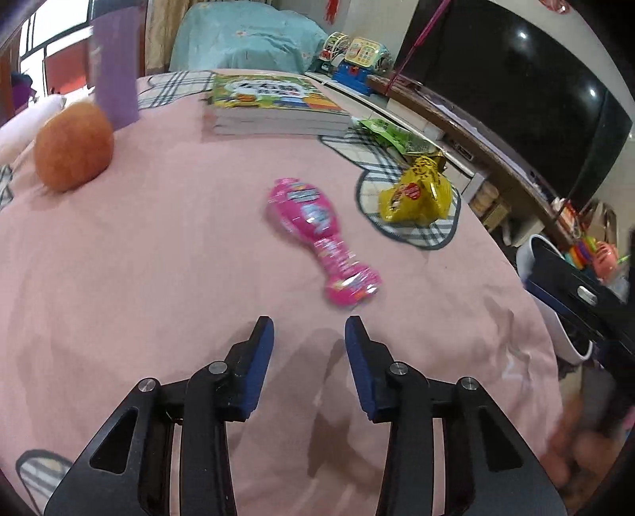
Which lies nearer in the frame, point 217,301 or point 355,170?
point 217,301

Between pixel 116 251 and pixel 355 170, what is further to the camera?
pixel 355 170

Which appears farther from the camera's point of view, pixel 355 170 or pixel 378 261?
pixel 355 170

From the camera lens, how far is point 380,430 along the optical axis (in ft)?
0.332

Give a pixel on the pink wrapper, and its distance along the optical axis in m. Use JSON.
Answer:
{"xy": [317, 234], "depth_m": 0.153}

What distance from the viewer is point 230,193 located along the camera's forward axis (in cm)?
17.4

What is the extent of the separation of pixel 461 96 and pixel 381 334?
1312 mm

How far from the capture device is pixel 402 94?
0.892 meters

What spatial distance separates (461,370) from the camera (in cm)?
12.9

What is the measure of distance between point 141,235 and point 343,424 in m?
0.165

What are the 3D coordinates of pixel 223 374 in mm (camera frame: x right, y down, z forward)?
(-26, 36, 70)

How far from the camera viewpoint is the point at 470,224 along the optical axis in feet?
0.746

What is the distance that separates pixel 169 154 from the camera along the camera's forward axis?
0.189 meters

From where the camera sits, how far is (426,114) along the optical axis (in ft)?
2.851

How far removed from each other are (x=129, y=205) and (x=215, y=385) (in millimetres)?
156

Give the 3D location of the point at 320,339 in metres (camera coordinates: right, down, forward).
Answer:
(0.008, 0.042, 0.126)

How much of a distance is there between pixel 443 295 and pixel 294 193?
13.2 centimetres

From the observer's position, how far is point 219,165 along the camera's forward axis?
0.192 metres

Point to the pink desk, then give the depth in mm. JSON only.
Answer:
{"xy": [158, 258], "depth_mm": 130}
